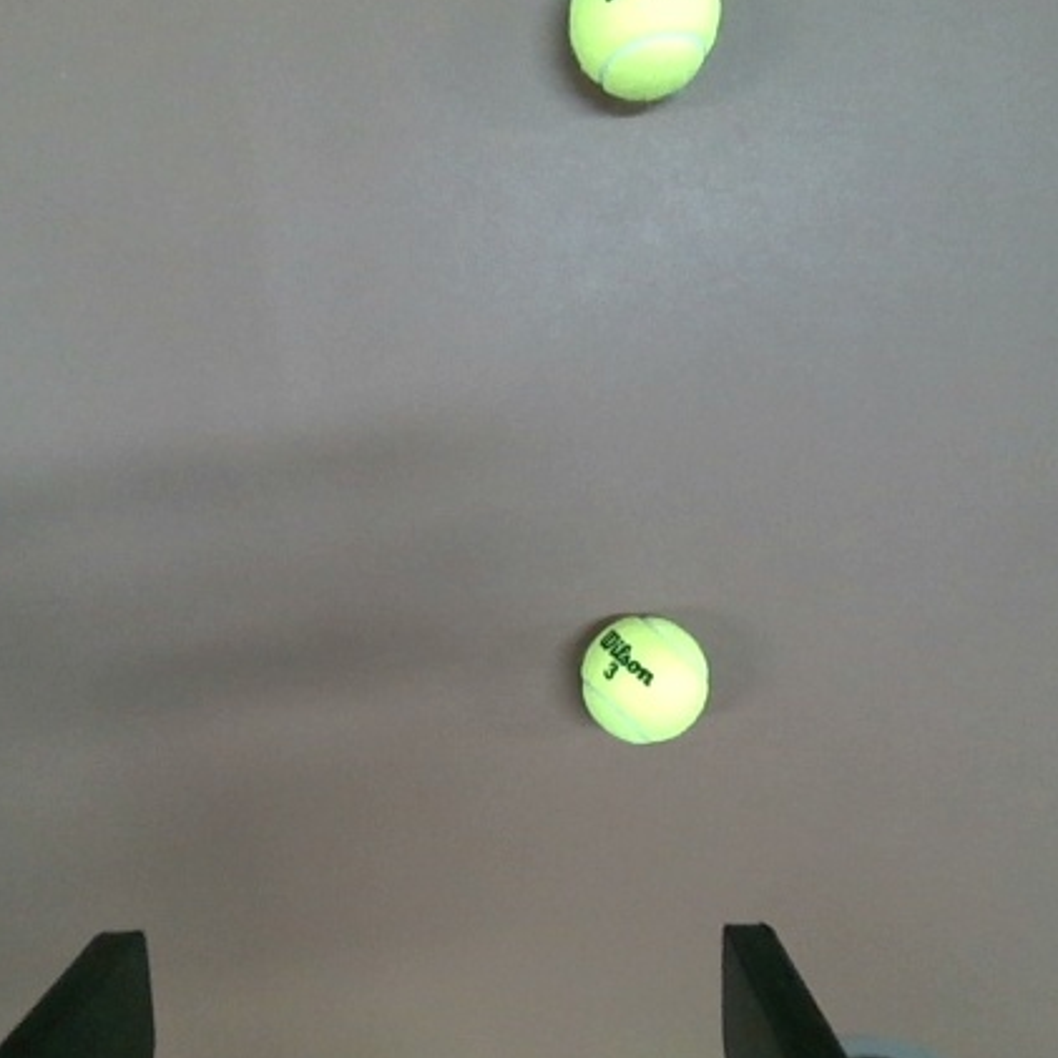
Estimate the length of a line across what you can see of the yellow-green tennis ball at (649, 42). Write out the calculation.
Actual size ≈ 6.3 cm
Edges: (571, 42), (712, 42)
Size in the image = 712 − 571 = 141 px
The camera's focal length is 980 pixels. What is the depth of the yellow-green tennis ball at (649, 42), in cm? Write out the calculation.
Distance from the camera = focal length × actual size / size in the image = 980 × 6.3 / 141 = 43.8 cm
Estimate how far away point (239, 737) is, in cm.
57.1
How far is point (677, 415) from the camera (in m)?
0.524
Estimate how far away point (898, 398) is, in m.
0.523
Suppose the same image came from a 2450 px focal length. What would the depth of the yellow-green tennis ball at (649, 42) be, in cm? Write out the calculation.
Distance from the camera = focal length × actual size / size in the image = 2450 × 6.3 / 141 = 109.5 cm
